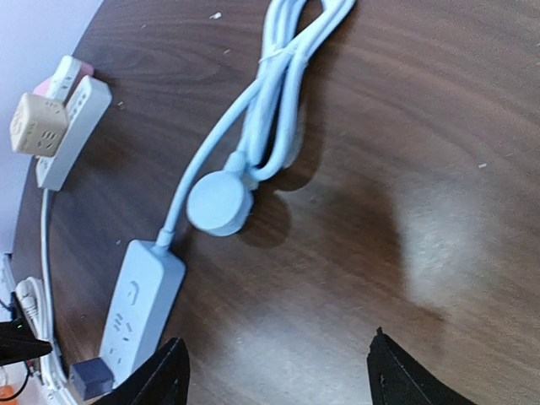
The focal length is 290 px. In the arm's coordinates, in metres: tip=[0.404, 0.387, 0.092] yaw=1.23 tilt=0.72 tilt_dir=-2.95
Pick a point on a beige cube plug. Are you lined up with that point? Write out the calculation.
Beige cube plug: at (40, 122)
Going straight down, the gripper lands at: (330, 313)
Gap right in the image ≈ -0.279 m
Gap up in the image ≈ 0.171 m
Image right, in the arm's axes = (cos(yaw), sin(yaw)) = (cos(1.23), sin(1.23)) = (0.334, 0.942)
Image up, in the arm's axes = (-sin(yaw), cos(yaw)) = (-0.942, 0.334)
Move = gap right * image right + gap up * image up = -0.279 * (0.334, 0.942) + 0.171 * (-0.942, 0.334) = (-0.254, -0.206) m
Target = tip + move = (0.404, 0.387) + (-0.254, -0.206) = (0.150, 0.181) m
Length of the move = sqrt((-0.254)^2 + (-0.206)^2) = 0.327 m
Lined up (within 0.02 m)? 0.327 >= 0.02, so no
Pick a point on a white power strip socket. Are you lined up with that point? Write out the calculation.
White power strip socket: at (150, 278)
Going straight down, the gripper lands at: (330, 313)
Gap right in the image ≈ -0.118 m
Gap up in the image ≈ 0.020 m
Image right, in the arm's axes = (cos(yaw), sin(yaw)) = (cos(1.23), sin(1.23)) = (0.334, 0.942)
Image up, in the arm's axes = (-sin(yaw), cos(yaw)) = (-0.942, 0.334)
Move = gap right * image right + gap up * image up = -0.118 * (0.334, 0.942) + 0.020 * (-0.942, 0.334) = (-0.058, -0.104) m
Target = tip + move = (0.404, 0.387) + (-0.058, -0.104) = (0.346, 0.283) m
Length of the move = sqrt((-0.058)^2 + (-0.104)^2) = 0.119 m
Lined up (within 0.02 m)? 0.119 >= 0.02, so no
